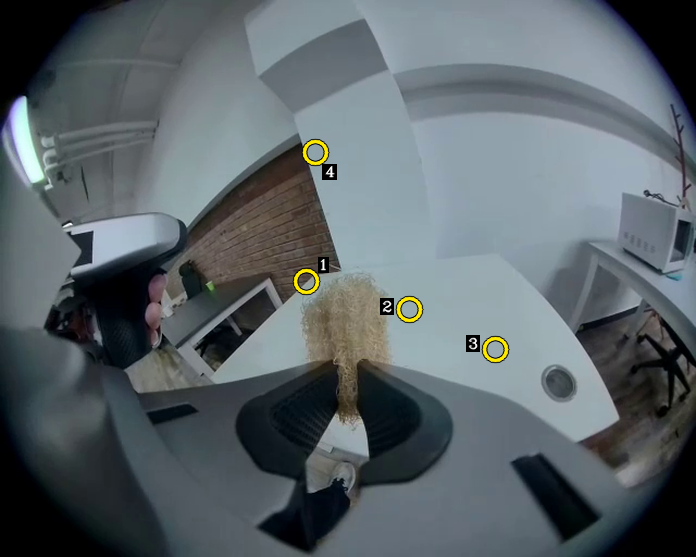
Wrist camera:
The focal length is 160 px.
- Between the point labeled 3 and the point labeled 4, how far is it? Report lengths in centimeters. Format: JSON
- {"result_cm": 77.7}
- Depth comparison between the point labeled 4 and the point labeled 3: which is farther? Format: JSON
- {"result": "point labeled 4"}
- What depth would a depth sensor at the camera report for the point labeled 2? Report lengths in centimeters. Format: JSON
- {"result_cm": 38.6}
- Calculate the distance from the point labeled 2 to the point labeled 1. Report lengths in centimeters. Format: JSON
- {"result_cm": 82.8}
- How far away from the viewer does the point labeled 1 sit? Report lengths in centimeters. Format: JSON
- {"result_cm": 108.4}
